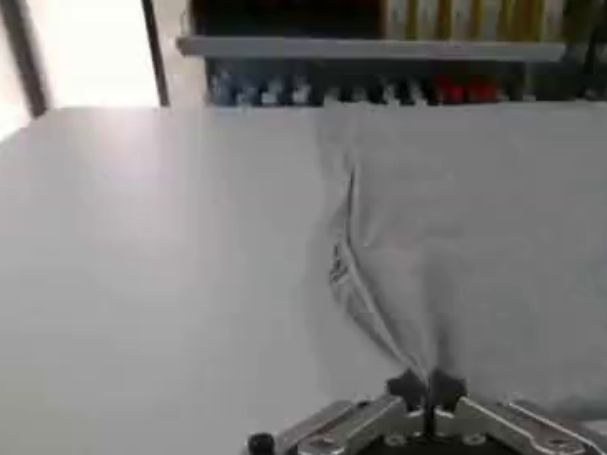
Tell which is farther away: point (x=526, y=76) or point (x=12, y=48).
point (x=12, y=48)

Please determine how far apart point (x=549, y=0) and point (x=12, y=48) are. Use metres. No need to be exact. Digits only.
1.68

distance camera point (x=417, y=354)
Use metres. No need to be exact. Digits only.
0.24

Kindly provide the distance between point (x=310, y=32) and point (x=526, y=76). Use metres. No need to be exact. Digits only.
0.62

